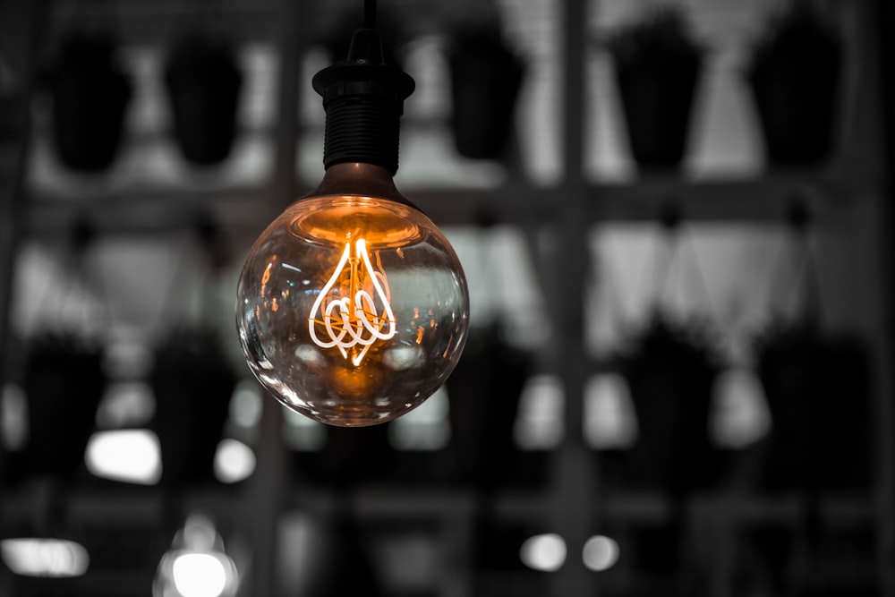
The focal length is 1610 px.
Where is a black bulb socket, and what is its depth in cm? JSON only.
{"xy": [362, 106], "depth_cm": 87.8}
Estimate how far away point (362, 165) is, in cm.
88.0
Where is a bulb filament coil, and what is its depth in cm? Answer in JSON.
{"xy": [353, 306], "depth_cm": 85.9}
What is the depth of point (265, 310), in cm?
86.9
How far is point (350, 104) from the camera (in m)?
0.879
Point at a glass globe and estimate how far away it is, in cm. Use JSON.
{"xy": [353, 302], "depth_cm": 85.9}
